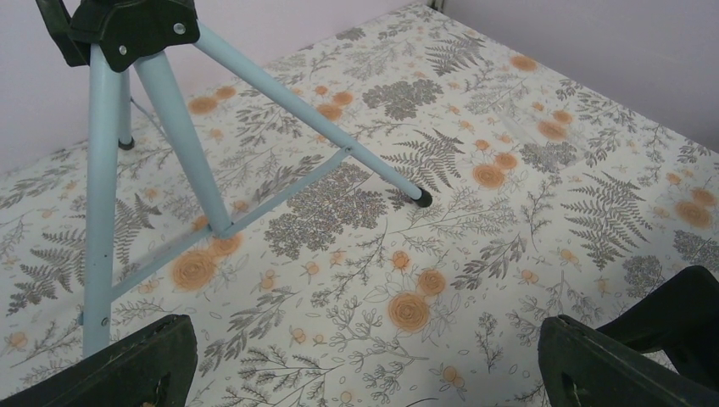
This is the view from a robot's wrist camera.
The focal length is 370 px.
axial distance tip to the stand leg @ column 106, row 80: 12 cm.
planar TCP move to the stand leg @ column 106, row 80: Left: 13 cm, then up: 5 cm.
